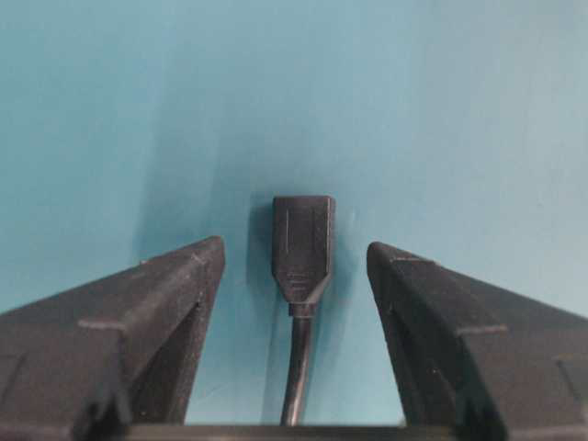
(1) how far away is the point at column 378, row 378 from the camera in this shot
Solution: about 16.7 cm
(2) Can you tell if the point at column 105, row 231 is more than 30 cm away from the camera? Write 1 for yes and 0 for no.
Solution: 0
(3) Give me the range from the camera to the point at column 124, row 50.
Solution: about 16.9 cm
(4) What depth would a depth sensor at the camera report for the point at column 390, row 407?
Solution: about 16.8 cm
(5) how far the point at column 367, row 316 from the point at column 457, row 186
Solution: about 4.6 cm
(6) What's the camera depth reading for the point at column 457, row 186?
Solution: about 17.0 cm
